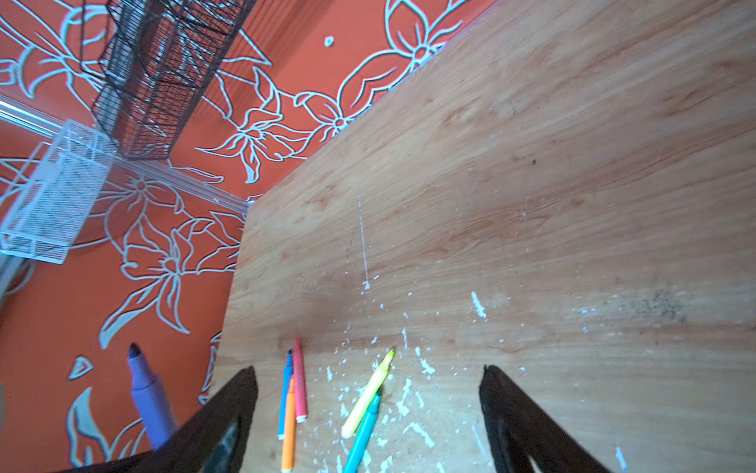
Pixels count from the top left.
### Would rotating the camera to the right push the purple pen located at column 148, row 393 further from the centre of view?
Yes.

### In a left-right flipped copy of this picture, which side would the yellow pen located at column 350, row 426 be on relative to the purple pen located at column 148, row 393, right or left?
Left.

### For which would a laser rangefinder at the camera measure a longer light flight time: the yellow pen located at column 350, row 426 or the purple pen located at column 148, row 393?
The yellow pen.

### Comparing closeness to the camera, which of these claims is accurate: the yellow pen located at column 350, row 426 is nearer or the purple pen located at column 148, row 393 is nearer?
The purple pen is nearer.

